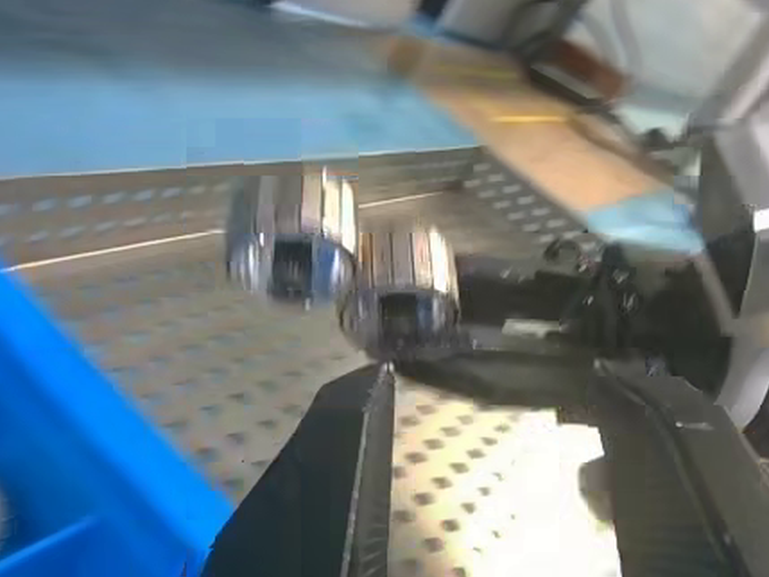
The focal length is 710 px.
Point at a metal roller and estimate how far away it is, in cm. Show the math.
Position in the image: (291, 237)
Opposite edges: (226, 236), (355, 236)
Apparent size = 355 - 226 = 129 px
True size ≈ 3.2 cm
Distance = focal length × true size / apparent size = 710 × 3.2 / 129 = 17.6 cm
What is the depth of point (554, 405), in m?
0.218
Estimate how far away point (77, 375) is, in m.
0.169
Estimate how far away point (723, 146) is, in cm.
18.6
